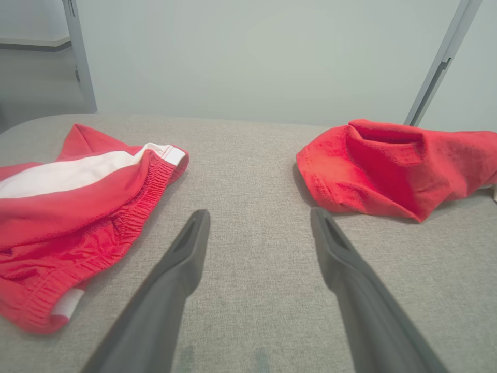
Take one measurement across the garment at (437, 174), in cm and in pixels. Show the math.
Physical size ≈ 7.8 cm
Endpoints: (434, 209), (441, 131)
Size in the image = √((441 − 434)² + (209 − 131)²) = 78 px
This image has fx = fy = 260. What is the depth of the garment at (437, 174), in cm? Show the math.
Distance from the camera = focal length × physical size ÷ size in the image = 260 × 7.8 ÷ 78 = 26.0 cm
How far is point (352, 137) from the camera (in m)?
0.296
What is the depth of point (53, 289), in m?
0.141
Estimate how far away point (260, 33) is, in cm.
62.2
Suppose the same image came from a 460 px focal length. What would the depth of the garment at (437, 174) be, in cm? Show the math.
Distance from the camera = focal length × physical size ÷ size in the image = 460 × 7.8 ÷ 78 = 46.0 cm
